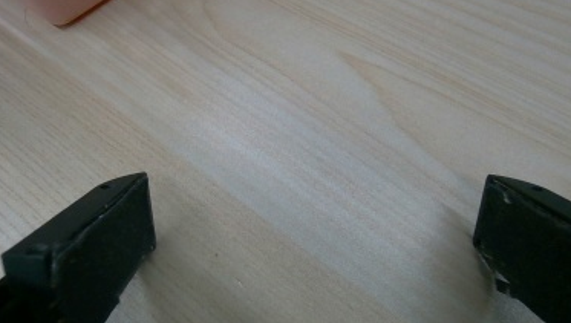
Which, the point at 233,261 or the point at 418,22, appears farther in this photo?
the point at 418,22

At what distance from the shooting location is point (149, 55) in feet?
0.436

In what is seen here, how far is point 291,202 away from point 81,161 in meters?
0.072

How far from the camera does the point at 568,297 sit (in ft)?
0.197

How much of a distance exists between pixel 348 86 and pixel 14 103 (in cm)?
12.5

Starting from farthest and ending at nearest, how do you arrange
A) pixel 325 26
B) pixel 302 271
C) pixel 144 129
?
pixel 325 26 → pixel 144 129 → pixel 302 271

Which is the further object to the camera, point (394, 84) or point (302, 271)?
point (394, 84)

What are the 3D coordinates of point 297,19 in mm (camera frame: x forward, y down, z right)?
(141, -60, 5)

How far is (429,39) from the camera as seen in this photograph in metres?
0.136

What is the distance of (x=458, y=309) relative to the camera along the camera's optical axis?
9.1 cm

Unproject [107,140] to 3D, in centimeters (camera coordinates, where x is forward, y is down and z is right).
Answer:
(11.5, -0.7, -6.2)

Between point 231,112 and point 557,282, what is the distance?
0.100 meters

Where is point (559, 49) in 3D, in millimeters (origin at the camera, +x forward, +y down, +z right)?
(133, -45, 110)

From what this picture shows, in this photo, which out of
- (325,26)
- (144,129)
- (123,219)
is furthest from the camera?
(325,26)

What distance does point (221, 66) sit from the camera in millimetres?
130

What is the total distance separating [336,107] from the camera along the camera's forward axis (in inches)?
4.75

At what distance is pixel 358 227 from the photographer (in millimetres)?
101

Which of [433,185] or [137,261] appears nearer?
[137,261]

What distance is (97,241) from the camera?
0.063 metres

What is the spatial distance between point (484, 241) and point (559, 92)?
0.081 meters

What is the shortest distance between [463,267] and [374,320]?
3.1cm

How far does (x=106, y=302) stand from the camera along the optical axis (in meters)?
0.066

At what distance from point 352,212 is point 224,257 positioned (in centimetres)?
4.1
